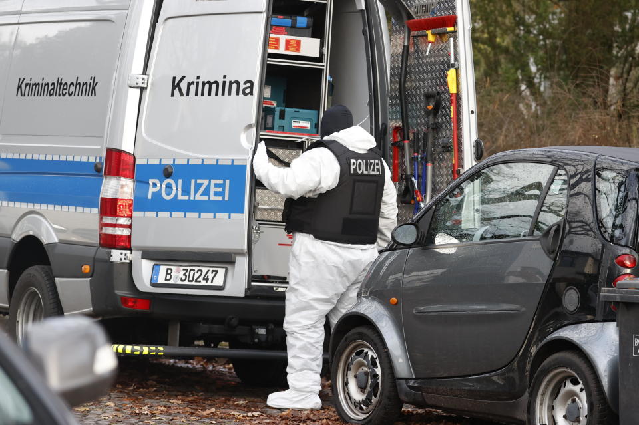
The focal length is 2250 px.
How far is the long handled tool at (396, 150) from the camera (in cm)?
1571.9
